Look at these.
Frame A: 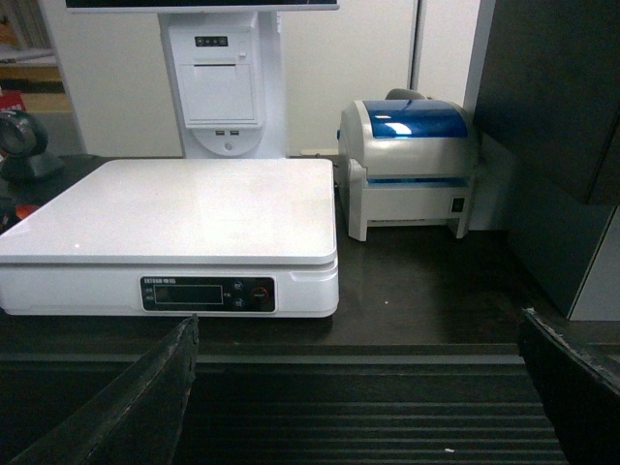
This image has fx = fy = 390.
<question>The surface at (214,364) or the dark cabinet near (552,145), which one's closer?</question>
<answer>dark cabinet near (552,145)</answer>
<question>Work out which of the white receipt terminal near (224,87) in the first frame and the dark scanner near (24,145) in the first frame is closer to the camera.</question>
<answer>white receipt terminal</answer>
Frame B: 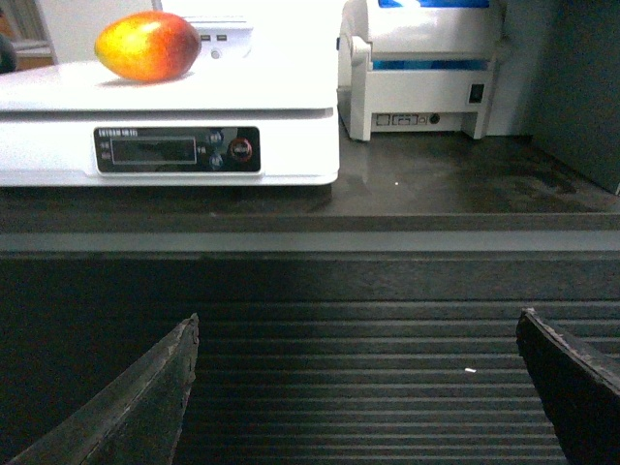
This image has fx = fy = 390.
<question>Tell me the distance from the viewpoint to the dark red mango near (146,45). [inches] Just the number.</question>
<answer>13.0</answer>
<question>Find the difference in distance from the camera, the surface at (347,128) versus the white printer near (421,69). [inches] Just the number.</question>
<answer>2.9</answer>
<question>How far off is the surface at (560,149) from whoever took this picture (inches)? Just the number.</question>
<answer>16.7</answer>
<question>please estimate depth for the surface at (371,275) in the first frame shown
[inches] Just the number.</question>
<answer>19.5</answer>
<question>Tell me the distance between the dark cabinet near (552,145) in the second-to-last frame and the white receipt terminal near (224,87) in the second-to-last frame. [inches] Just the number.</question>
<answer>18.0</answer>
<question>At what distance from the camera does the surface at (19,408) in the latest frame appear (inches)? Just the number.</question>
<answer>16.0</answer>
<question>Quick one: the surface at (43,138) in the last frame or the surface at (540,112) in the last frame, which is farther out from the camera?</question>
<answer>surface at (540,112) in the last frame</answer>
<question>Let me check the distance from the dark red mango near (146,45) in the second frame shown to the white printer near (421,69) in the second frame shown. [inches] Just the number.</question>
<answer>11.6</answer>
